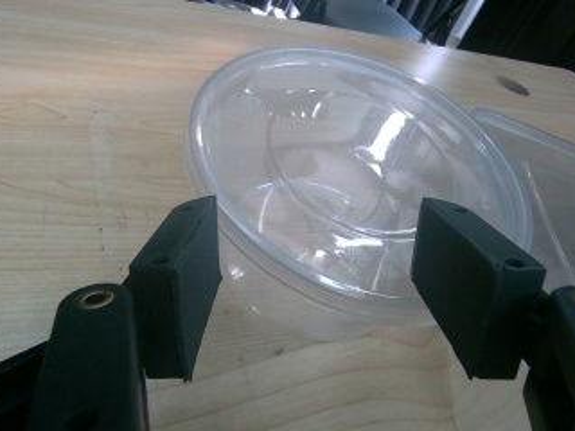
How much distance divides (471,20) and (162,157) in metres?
1.53

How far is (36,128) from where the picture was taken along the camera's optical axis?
190 millimetres

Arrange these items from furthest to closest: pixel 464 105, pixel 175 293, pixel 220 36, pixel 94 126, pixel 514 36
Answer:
pixel 514 36 > pixel 464 105 > pixel 220 36 > pixel 94 126 > pixel 175 293

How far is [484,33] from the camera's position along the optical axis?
138.0 centimetres

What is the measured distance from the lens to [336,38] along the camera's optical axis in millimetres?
412

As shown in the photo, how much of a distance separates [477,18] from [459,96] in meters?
1.23

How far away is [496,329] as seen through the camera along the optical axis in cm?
7.4

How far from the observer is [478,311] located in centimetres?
7.6

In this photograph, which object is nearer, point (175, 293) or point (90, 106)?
point (175, 293)

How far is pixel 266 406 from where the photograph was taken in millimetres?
133

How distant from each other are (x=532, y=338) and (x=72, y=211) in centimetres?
16.7

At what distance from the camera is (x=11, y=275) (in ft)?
0.45

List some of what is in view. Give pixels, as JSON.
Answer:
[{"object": "bowl", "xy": [351, 171]}]

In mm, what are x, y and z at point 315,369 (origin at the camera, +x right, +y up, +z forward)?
(11, -59, 148)

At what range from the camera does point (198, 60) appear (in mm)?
287

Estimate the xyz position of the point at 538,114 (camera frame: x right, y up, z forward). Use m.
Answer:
(0.279, 0.113, 0.436)

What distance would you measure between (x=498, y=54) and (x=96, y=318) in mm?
1647

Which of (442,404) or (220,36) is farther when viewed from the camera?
(220,36)
